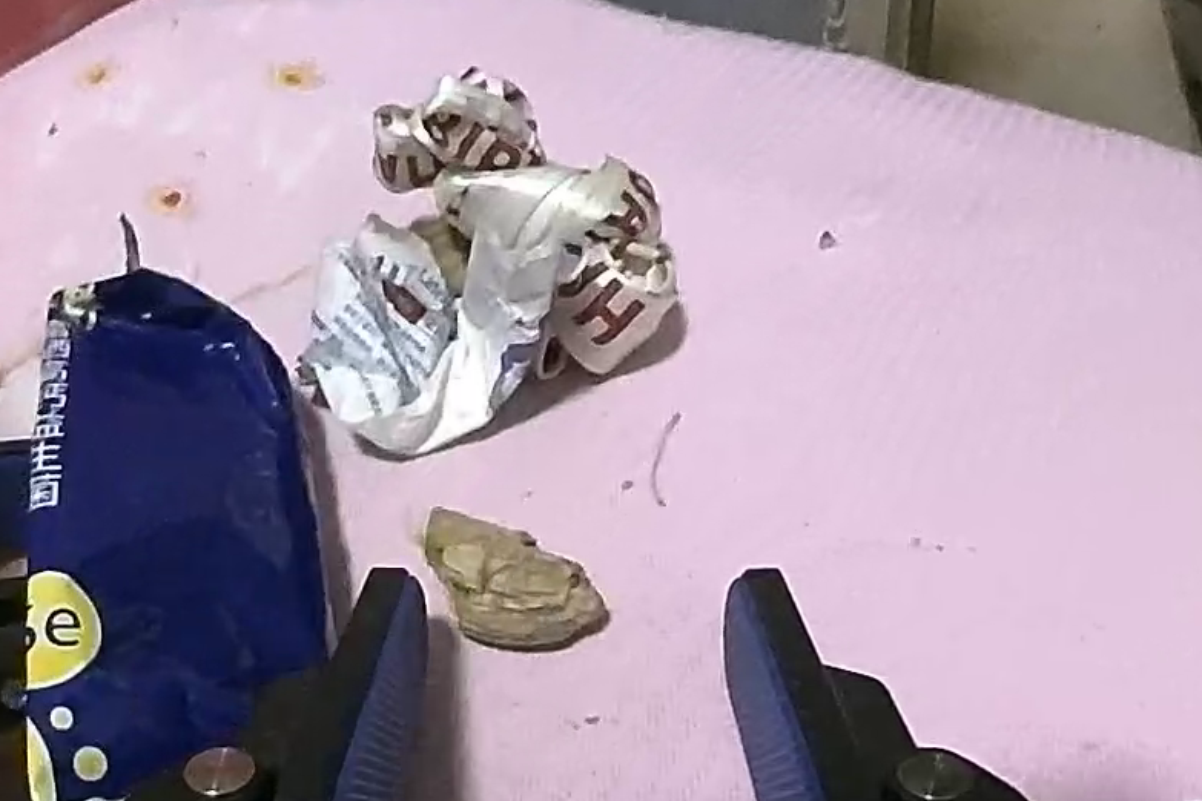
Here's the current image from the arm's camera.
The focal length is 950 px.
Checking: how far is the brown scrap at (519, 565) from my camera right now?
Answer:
about 13.0 centimetres
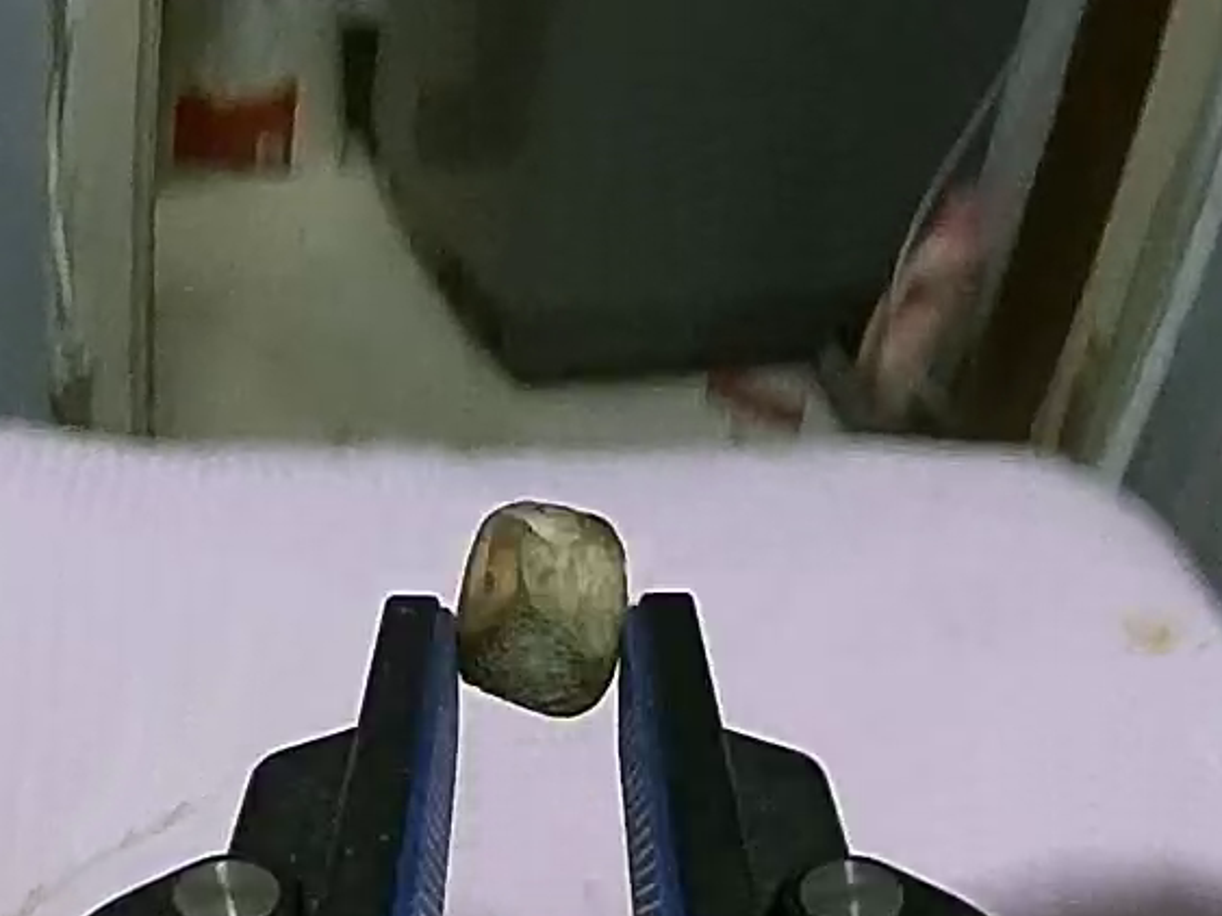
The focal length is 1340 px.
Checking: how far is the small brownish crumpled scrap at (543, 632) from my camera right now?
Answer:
about 11.8 centimetres
